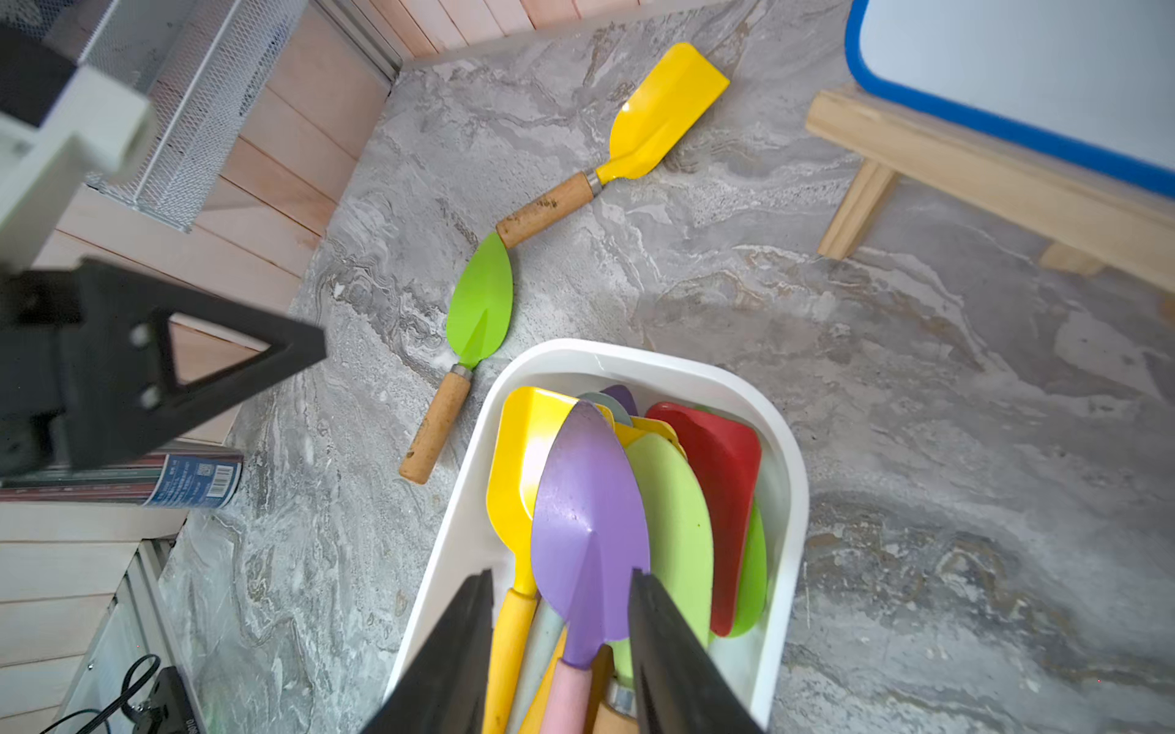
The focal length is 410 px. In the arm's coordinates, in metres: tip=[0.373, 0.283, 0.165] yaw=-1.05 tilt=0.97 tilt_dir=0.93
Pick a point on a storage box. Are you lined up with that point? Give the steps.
Storage box: pixel (787, 474)
Going straight down, the gripper lands at: (685, 574)
Error right in the image ≈ 0.047 m
Error up in the image ≈ 0.034 m
Image right, in the arm's axes = (cos(yaw), sin(yaw)) = (cos(-1.05), sin(-1.05)) = (0.498, -0.867)
Image up, in the arm's axes = (-sin(yaw), cos(yaw)) = (0.867, 0.498)
Move = error right * image right + error up * image up = 0.047 * (0.498, -0.867) + 0.034 * (0.867, 0.498) = (0.053, -0.024) m
Target = tip + move = (0.373, 0.283) + (0.053, -0.024) = (0.426, 0.259) m
Length of the move = sqrt(0.053^2 + (-0.024)^2) = 0.058 m
Lined up (within 0.02 m)? 0.058 >= 0.02, so no
